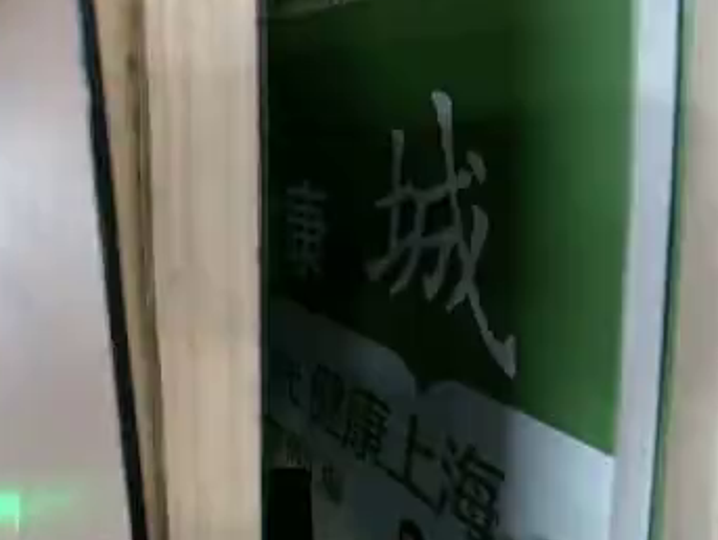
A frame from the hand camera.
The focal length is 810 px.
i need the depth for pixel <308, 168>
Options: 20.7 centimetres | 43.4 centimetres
20.7 centimetres
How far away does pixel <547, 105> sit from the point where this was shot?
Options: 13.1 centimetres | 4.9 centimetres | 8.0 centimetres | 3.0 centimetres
13.1 centimetres
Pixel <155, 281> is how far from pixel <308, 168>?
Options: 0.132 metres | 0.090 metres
0.132 metres
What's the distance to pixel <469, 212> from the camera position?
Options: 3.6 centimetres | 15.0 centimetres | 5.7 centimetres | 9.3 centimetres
15.0 centimetres
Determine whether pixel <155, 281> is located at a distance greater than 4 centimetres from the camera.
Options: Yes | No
Yes
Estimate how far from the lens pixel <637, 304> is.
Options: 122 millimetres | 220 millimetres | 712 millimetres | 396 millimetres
122 millimetres
